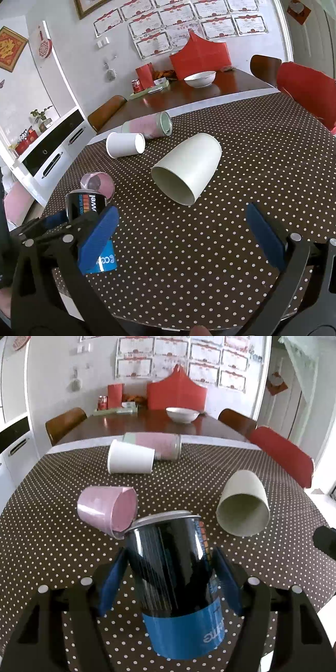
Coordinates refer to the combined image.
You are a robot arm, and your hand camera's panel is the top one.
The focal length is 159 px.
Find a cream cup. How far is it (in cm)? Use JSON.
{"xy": [189, 170], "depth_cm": 20.4}
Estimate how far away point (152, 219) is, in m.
0.239
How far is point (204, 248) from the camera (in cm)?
17.8
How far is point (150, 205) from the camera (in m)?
0.263
